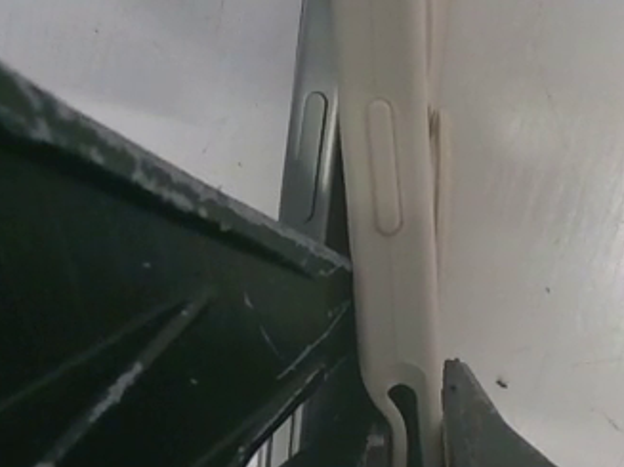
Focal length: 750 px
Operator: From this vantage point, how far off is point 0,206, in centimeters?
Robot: 6.6 cm or so.
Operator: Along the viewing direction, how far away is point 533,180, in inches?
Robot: Close to 6.5 in.
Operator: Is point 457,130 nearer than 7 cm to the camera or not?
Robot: No
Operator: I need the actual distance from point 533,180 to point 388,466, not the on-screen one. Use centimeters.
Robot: Looks like 8.2 cm.
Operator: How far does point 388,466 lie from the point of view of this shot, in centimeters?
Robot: Roughly 10.9 cm from the viewpoint.
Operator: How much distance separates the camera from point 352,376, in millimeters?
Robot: Roughly 124 mm from the viewpoint.
